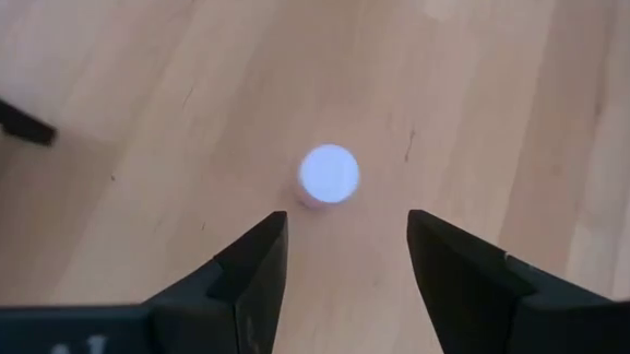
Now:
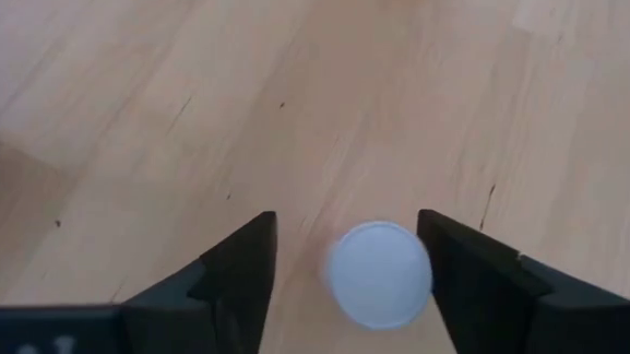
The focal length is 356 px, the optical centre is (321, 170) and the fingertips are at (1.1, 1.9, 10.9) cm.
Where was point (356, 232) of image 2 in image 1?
[319, 153]
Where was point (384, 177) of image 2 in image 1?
[340, 129]
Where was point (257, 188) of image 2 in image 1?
[251, 147]
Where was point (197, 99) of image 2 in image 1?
[199, 85]
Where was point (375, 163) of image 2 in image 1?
[332, 119]
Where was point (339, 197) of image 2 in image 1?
[309, 145]
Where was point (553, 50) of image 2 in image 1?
[451, 27]
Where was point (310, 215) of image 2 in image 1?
[289, 158]
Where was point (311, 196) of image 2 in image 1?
[290, 147]
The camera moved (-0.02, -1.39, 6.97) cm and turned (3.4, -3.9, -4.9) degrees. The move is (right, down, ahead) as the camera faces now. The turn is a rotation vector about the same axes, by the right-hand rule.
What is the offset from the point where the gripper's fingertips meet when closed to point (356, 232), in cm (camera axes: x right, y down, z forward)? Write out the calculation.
Same point in image 1: (319, 153)
Lens distortion: small
Without the rotation = (319, 153) rotated by (-3.4, 3.9, 4.9) degrees = (344, 175)
Disparity in y = 175 - 232 = -57 px
Pixels from centre = 175 - 170 = 5 px
Depth = (focal length * move down - pixels from centre * move ahead) / disparity = (356 * (-1.39) - 5 * 6.97) / (-57) = (-494.84 - 34.85) / (-57) = -529.69 / (-57) = 9.3 cm
Right of the camera = (x - centre x) * depth / focal length = (356 - 321) * 9.3 / 356 = 0.9 cm
Down from the camera = (y - centre y) * depth / focal length = (232 - 170) * 9.3 / 356 = 1.6 cm
Offset = (right, down, depth) - fingertips = (0.9, 1.6, 9.3) - (1.1, 1.9, 10.9) = (-0.2, -0.3, -1.6) cm
Would the fingertips close on that exact spot? yes
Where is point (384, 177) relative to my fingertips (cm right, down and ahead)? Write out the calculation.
Same point in image 1: (340, 129)
Lens distortion: small
Without the rotation = (340, 129) rotated by (-3.4, 3.9, 4.9) degrees = (367, 153)
Disparity in y = 153 - 177 = -24 px
Pixels from centre = 153 - 170 = -17 px
Depth = (focal length * move down - pixels from centre * move ahead) / disparity = (356 * (-1.39) - (-17) * 6.97) / (-24) = (-494.84 - (-118.49)) / (-24) = -376.35 / (-24) = 15.7 cm
Right of the camera = (x - centre x) * depth / focal length = (384 - 321) * 15.7 / 356 = 2.8 cm
Down from the camera = (y - centre y) * depth / focal length = (177 - 170) * 15.7 / 356 = 0.3 cm
Offset = (right, down, depth) - fingertips = (2.8, 0.3, 15.7) - (1.1, 1.9, 10.9) = (1.7, -1.6, 4.8) cm
Would the fingertips close on that exact spot? no
